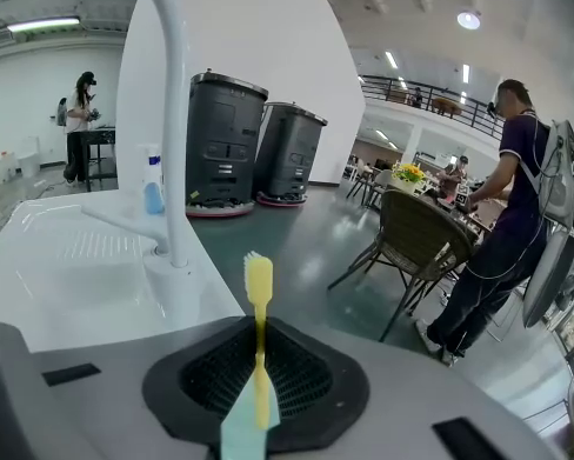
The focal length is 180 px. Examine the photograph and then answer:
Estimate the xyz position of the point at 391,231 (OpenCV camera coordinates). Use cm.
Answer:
(50.4, 0.4, 82.0)

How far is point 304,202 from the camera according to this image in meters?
2.317

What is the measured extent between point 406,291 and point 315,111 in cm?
261.3

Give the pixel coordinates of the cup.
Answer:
(239, 447)

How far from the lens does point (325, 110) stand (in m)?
2.525

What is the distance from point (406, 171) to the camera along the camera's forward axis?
3.078ft

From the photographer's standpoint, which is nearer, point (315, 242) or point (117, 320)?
point (117, 320)

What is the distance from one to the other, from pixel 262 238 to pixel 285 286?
46.2 centimetres

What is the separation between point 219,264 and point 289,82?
2.221 meters

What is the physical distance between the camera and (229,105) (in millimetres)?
1012

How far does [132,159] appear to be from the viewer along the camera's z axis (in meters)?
0.692

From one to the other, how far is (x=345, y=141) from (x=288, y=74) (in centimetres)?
198.5

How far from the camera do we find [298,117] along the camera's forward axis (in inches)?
60.09

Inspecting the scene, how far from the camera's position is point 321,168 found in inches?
127.29

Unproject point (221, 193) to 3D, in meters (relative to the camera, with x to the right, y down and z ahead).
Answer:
(-0.505, -0.289, 1.315)

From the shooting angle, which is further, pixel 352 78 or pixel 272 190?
pixel 352 78

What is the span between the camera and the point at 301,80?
1.933 metres

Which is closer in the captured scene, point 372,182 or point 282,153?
point 282,153
